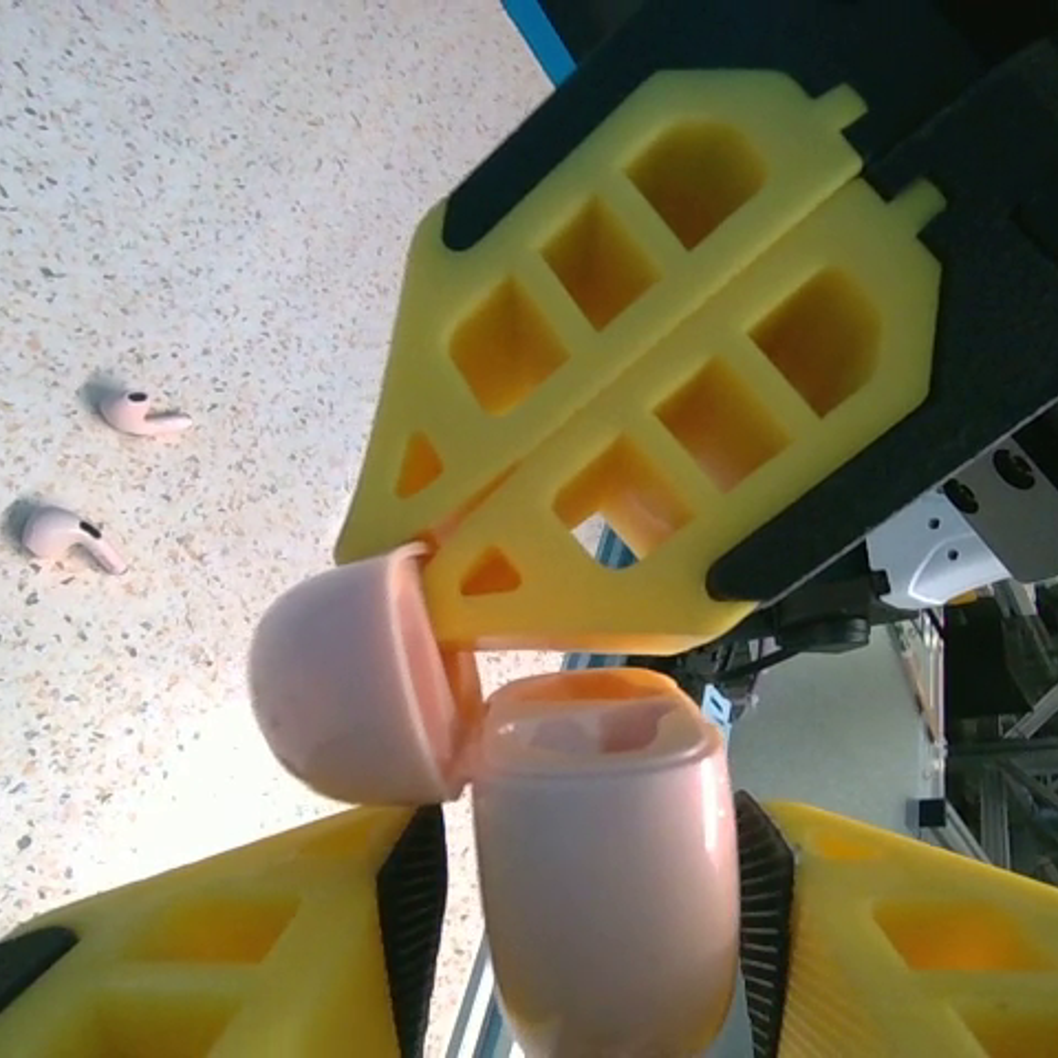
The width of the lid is 1.6 centimetres.
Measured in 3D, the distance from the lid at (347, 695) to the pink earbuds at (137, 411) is 26.1 centimetres.
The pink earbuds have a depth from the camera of 28.8 centimetres.
